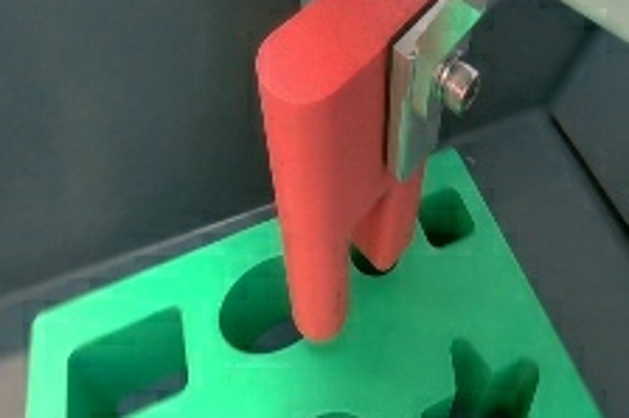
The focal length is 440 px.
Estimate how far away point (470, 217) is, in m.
0.233
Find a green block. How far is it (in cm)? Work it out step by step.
Pixel: (453, 338)
Endpoints: (32, 361), (568, 361)
Size in pixels = 568 - 32 = 536 px
Real size ~ 24.3 cm
Depth = focal length * real size / size in pixels = 440 * 24.3 / 536 = 19.9 cm
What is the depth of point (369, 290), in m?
0.213
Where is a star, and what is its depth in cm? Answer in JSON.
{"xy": [487, 413], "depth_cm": 22.5}
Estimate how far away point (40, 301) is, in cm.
27.1
